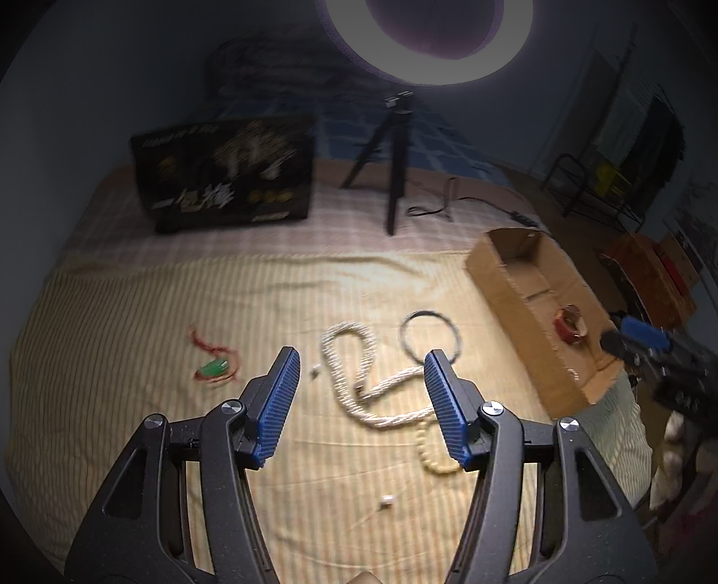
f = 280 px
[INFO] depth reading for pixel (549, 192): 1677 mm
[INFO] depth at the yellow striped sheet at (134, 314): 224 mm
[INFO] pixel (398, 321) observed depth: 295 mm
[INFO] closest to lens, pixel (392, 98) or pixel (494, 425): pixel (494, 425)
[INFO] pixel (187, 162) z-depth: 259 mm
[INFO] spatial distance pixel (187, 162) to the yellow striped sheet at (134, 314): 185 mm
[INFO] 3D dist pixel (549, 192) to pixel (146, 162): 2306 mm
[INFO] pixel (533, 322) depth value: 257 mm
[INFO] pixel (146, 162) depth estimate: 234 mm
